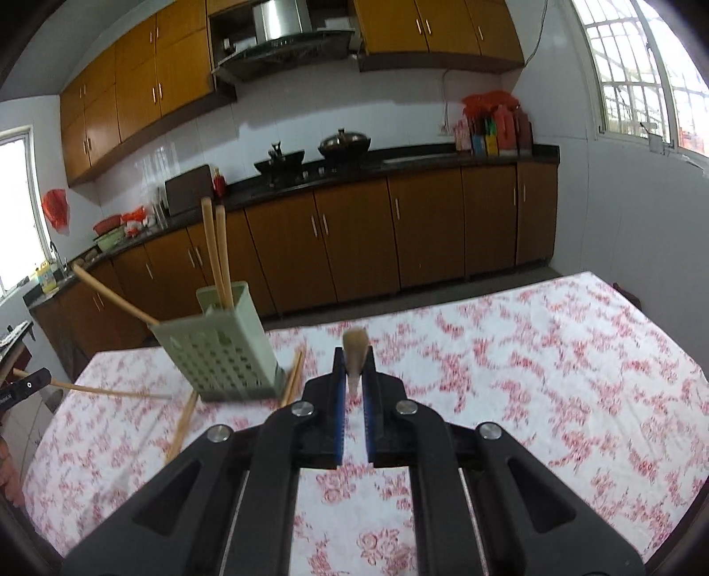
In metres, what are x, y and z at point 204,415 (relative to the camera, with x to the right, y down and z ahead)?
(-0.202, 0.172, 0.302)

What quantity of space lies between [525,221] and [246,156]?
6.296 feet

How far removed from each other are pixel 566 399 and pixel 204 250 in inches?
63.97

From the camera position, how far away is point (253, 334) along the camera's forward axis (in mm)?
286

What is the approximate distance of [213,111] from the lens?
1.467 metres

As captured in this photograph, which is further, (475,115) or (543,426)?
(475,115)

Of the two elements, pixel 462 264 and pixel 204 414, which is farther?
pixel 462 264

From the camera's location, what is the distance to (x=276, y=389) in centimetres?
32.2

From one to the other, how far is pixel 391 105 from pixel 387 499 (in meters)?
2.016

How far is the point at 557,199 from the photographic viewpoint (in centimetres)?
135.4

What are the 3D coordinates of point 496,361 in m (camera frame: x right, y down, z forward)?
(0.185, 0.094, 0.310)

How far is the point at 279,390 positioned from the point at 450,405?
21.4 cm

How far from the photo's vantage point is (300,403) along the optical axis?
0.266 feet

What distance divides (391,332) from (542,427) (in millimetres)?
255

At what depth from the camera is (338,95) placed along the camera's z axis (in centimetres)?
150.9

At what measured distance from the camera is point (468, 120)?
1.539 metres

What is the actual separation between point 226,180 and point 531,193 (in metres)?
2.053

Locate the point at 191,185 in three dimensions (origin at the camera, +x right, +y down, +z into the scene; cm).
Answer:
(-119.6, -76.7, 164.9)

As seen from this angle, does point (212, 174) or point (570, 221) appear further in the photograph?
point (212, 174)

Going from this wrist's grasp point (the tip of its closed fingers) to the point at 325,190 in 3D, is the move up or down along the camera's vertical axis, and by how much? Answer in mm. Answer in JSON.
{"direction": "up", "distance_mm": 530}

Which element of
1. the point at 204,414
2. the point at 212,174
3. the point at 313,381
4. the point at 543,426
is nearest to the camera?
the point at 313,381

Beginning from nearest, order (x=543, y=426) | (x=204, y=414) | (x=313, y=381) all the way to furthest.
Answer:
(x=313, y=381) < (x=543, y=426) < (x=204, y=414)

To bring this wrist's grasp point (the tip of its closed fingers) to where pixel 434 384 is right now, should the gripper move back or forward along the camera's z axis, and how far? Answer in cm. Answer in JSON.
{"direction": "forward", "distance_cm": 17.5}

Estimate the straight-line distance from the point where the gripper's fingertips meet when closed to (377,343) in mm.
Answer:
266

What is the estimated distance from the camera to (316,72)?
141.8 cm

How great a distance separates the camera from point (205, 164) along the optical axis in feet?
5.327

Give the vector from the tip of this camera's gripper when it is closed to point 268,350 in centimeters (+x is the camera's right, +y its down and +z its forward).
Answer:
(-10.8, 4.1, 19.8)
